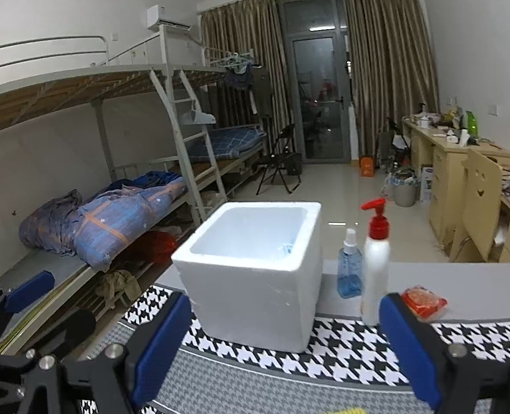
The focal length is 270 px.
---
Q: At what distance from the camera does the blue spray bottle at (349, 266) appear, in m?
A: The distance between the lens and the blue spray bottle at (349, 266) is 0.40 m.
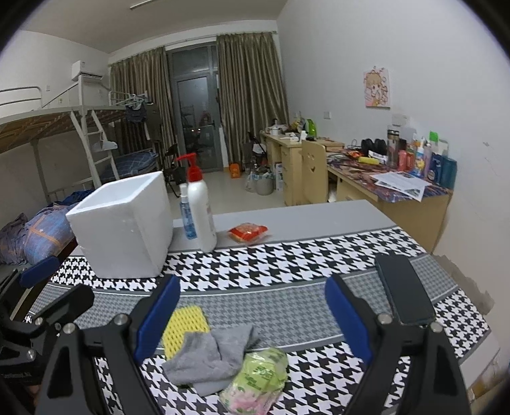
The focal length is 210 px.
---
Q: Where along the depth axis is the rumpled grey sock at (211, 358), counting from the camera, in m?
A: The camera's distance to the rumpled grey sock at (211, 358) comes out to 0.18 m.
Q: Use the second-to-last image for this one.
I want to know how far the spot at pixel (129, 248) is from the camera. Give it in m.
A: In camera coordinates, the spot at pixel (129, 248) has a depth of 1.92 m.
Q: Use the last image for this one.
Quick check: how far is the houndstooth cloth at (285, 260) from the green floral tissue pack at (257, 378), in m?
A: distance from the houndstooth cloth at (285, 260) to the green floral tissue pack at (257, 378) is roughly 0.24 m
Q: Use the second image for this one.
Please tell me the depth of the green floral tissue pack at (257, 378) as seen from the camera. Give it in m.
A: Measured from the camera, the green floral tissue pack at (257, 378) is 0.15 m away.
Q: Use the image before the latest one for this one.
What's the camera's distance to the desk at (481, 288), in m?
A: The desk at (481, 288) lies at roughly 0.35 m from the camera.
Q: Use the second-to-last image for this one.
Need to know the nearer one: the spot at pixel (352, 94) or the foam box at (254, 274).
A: Of the spot at pixel (352, 94) and the foam box at (254, 274), nearest the camera position is the foam box at (254, 274).
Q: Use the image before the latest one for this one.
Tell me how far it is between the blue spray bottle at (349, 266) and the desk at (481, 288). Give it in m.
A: Taking depth into account, the blue spray bottle at (349, 266) and the desk at (481, 288) are 0.28 m apart.
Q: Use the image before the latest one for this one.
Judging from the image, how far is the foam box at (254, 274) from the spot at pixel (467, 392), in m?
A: Going straight from the foam box at (254, 274) to the spot at pixel (467, 392) covers 0.27 m.
